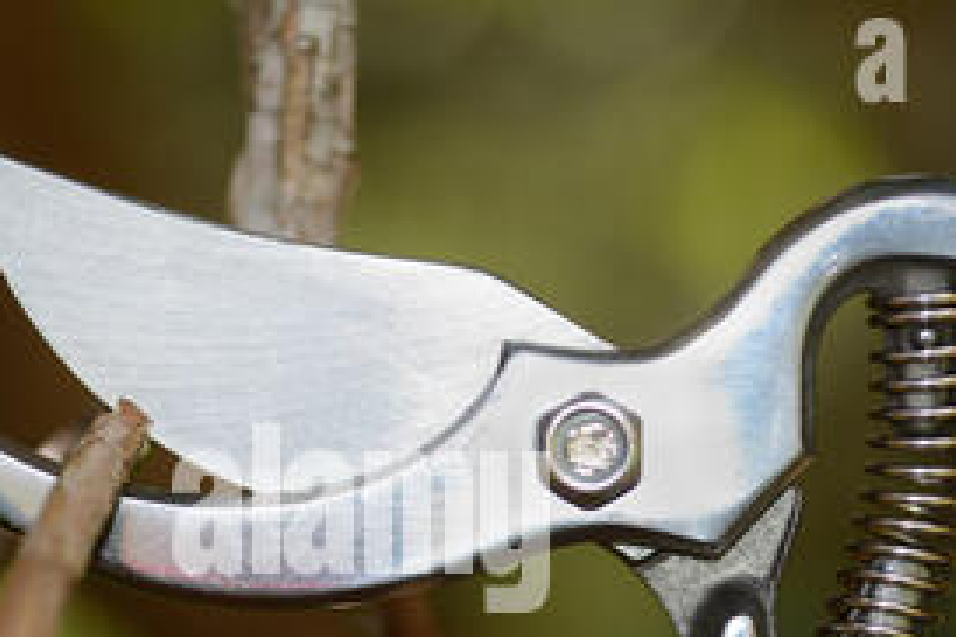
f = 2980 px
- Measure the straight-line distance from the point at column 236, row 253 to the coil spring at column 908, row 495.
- 7.0 cm
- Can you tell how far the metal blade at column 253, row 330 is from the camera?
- 29.1 cm
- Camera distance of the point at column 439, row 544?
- 28.8 cm
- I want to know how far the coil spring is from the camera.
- 29.2 cm
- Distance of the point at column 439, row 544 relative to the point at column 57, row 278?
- 4.5 cm
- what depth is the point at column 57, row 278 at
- 28.9 cm
